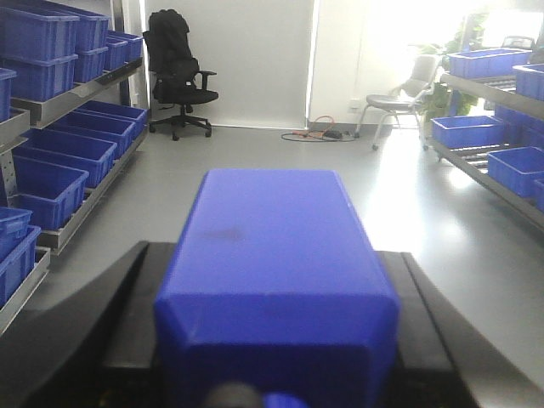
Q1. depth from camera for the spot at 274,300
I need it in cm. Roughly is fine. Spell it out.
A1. seven centimetres

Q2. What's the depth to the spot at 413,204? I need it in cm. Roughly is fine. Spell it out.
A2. two hundred sixty-two centimetres

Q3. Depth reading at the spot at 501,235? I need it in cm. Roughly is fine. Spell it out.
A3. two hundred twenty-eight centimetres

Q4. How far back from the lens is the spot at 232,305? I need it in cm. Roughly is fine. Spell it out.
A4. seven centimetres

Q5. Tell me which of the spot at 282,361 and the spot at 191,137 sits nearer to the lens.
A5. the spot at 282,361

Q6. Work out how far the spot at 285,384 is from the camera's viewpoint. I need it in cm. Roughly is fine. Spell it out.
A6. seven centimetres

